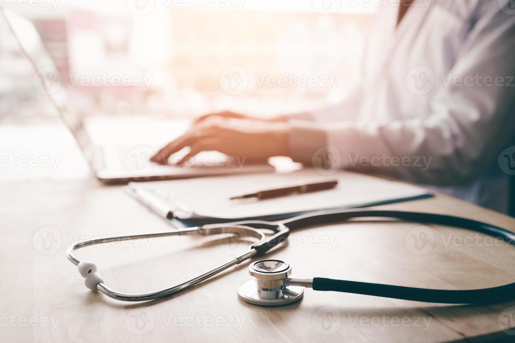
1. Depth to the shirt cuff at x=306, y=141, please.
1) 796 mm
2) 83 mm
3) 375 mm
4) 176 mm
1
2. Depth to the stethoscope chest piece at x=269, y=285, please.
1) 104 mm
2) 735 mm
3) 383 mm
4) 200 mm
3
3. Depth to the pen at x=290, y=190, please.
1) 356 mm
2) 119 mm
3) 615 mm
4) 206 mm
3
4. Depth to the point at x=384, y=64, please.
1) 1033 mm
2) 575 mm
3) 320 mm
1
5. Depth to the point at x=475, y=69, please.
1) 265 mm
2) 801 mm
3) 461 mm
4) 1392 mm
2
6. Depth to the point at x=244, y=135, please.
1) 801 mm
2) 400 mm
1
